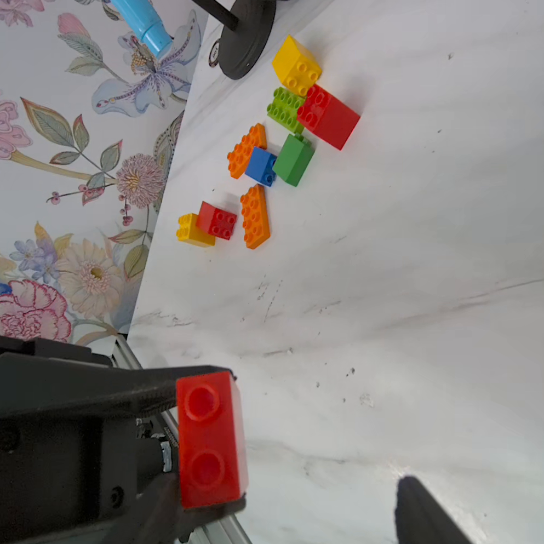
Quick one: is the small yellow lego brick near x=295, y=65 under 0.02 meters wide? No
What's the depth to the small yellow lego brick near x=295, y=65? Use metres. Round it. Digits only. 0.35
